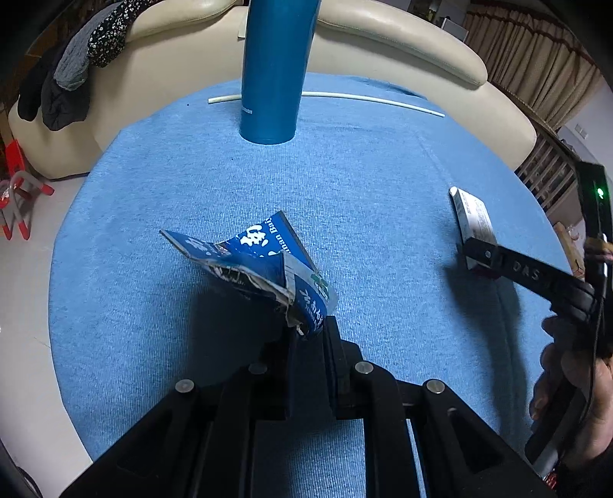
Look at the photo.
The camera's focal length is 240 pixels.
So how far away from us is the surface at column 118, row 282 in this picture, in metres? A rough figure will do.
0.13 m.
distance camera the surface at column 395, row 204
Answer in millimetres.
212 mm.
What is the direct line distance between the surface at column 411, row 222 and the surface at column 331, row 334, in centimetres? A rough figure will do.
15 cm.
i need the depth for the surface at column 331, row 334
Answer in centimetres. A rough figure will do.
10 cm.
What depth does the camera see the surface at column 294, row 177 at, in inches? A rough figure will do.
8 in.
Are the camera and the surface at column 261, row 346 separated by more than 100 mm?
Yes.
